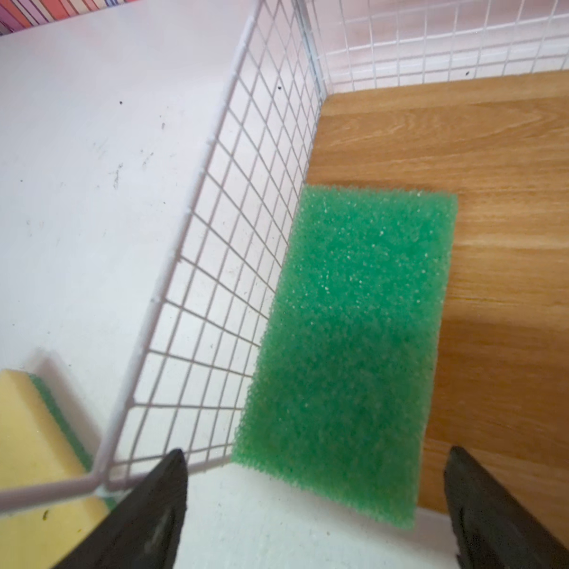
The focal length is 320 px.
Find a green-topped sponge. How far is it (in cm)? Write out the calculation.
Position in the image: (346, 344)
Opposite edges: (263, 337), (436, 361)
Size in pixels = sqrt((436 - 263)^2 + (361 - 337)^2) = 175 px
Physical size: about 6.6 cm
Distance = focal length * physical size / size in pixels = 320 * 6.6 / 175 = 12.1 cm
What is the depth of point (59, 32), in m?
0.364
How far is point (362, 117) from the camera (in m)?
0.181
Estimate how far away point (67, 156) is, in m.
0.275
